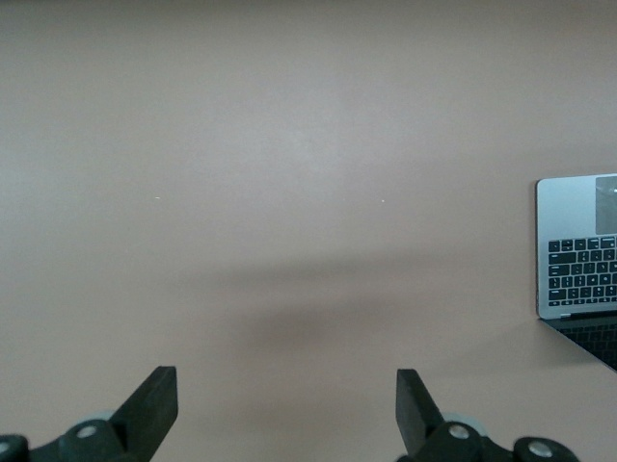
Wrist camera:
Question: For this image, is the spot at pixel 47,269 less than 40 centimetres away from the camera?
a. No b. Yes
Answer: a. No

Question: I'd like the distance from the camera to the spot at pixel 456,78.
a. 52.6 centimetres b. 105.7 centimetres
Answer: a. 52.6 centimetres

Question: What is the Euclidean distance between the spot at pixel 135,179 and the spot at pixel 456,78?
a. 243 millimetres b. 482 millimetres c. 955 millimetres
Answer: b. 482 millimetres

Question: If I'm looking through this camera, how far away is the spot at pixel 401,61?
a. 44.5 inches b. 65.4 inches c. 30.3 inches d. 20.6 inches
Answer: d. 20.6 inches

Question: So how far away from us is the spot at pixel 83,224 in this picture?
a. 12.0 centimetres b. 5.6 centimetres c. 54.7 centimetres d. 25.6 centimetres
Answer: c. 54.7 centimetres

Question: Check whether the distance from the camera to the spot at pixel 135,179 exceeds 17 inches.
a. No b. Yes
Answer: b. Yes

